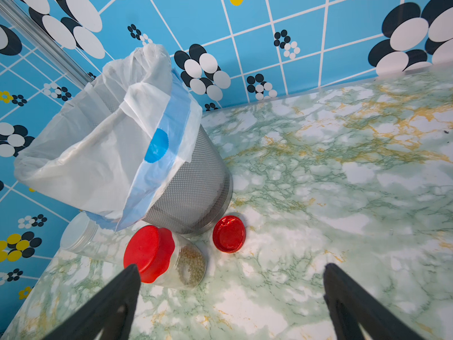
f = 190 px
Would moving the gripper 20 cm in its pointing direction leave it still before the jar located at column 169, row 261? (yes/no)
No

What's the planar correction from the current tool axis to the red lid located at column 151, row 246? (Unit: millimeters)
It's 108 mm to the left and 124 mm down.

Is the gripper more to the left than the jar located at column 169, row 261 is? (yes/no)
No

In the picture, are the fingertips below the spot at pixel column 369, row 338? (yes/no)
No.

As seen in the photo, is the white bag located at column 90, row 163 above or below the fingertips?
In the photo, the white bag located at column 90, row 163 is above the fingertips.

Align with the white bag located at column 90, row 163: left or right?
My answer: left.

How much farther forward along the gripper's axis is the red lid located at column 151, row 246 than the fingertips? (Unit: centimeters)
Approximately 12.7 cm.

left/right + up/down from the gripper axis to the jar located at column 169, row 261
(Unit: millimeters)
The sideways and vertical offset from the gripper's axis to the jar located at column 169, row 261 is 83 mm to the left and 146 mm down.

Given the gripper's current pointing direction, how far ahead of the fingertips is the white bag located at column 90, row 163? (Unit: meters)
0.113 m or so.

